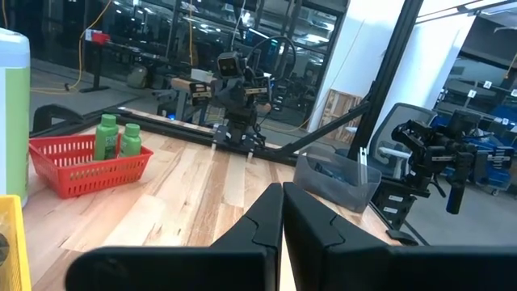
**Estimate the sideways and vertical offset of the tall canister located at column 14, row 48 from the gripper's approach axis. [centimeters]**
The sideways and vertical offset from the gripper's axis to the tall canister located at column 14, row 48 is 26.4 cm to the left and 6.0 cm up.

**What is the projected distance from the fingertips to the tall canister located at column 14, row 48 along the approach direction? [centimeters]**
18.8 cm ahead.

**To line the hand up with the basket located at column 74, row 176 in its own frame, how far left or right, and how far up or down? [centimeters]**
The in-plane displacement from the gripper axis to the basket located at column 74, row 176 amounts to 27.8 cm to the left and 11.0 cm down.

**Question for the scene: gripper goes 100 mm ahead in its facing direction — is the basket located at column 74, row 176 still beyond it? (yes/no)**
yes

